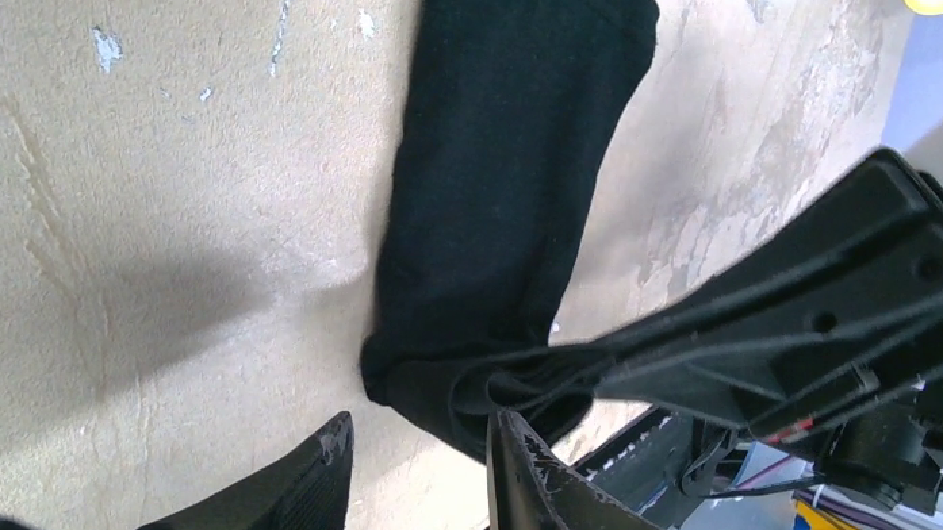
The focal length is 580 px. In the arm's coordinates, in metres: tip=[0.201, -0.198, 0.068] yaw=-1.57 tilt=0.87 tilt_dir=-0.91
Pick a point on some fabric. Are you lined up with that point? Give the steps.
Fabric: at (532, 62)
Spot straight below the gripper: (307, 354)
Gap right in the picture ≈ 0.091 m
Gap up in the picture ≈ 0.093 m
Picture right, in the arm's axes = (cos(yaw), sin(yaw)) = (cos(-1.57), sin(-1.57)) = (0.001, -1.000)
Picture up, in the arm's axes = (-sin(yaw), cos(yaw)) = (1.000, 0.001)
Move = gap right * picture right + gap up * picture up = 0.091 * (0.001, -1.000) + 0.093 * (1.000, 0.001) = (0.093, -0.091) m
Target = tip + move = (0.201, -0.198) + (0.093, -0.091) = (0.294, -0.289) m
Distance to move = sqrt(0.093^2 + (-0.091)^2) = 0.130 m
Lined up (within 0.02 m)? 0.130 >= 0.02, so no
